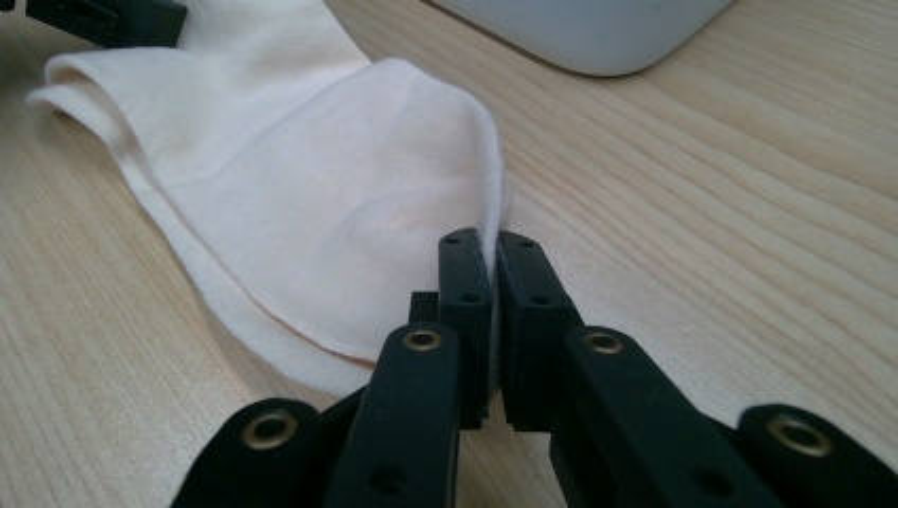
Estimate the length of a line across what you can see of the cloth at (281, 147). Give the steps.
Actual span: about 7.8 cm
Opposite edges: (176, 252), (369, 62)
Apparent span = sqrt((369 - 176)^2 + (252 - 62)^2) = 271 px
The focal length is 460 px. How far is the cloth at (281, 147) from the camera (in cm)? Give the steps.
Depth = focal length * actual span / apparent span = 460 * 7.8 / 271 = 13.2 cm
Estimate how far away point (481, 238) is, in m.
0.101
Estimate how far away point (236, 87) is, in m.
0.154
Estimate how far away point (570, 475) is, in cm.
6.9
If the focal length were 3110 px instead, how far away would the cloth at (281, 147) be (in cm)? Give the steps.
Depth = focal length * actual span / apparent span = 3110 * 7.8 / 271 = 89.5 cm
